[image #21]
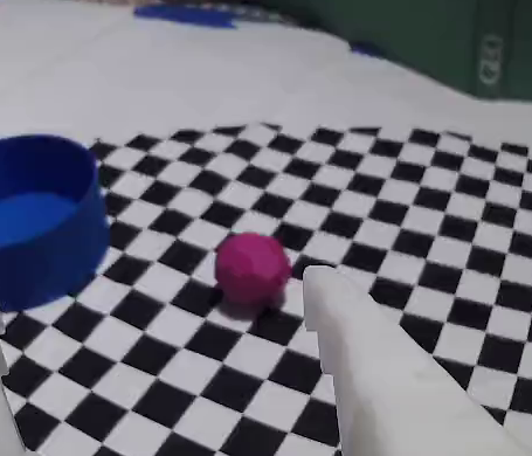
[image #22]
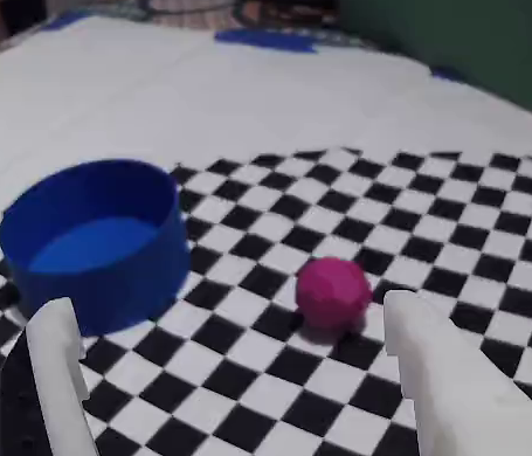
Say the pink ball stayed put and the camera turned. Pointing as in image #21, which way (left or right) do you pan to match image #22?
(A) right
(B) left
B
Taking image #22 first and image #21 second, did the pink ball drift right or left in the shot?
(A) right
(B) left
B
